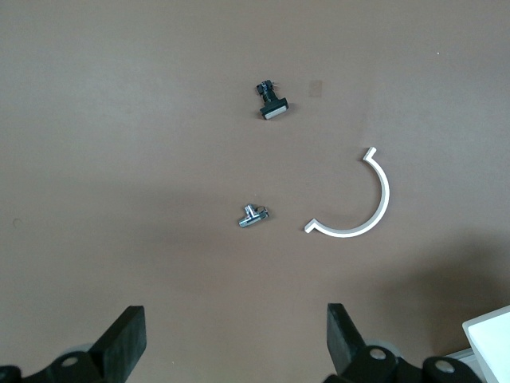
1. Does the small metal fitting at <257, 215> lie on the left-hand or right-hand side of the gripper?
Right.
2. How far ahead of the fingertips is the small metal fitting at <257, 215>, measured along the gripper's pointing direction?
41.9 cm.
